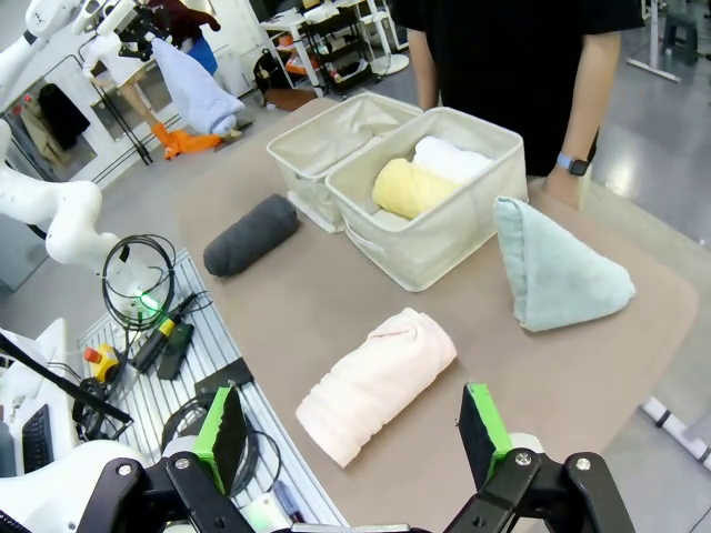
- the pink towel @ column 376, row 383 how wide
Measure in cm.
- 9.9 cm
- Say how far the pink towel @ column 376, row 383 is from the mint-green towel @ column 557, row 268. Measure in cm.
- 26.0 cm
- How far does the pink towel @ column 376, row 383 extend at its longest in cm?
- 21.3 cm
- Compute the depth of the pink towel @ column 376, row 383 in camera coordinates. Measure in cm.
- 47.2 cm
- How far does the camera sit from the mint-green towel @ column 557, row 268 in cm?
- 44.6 cm
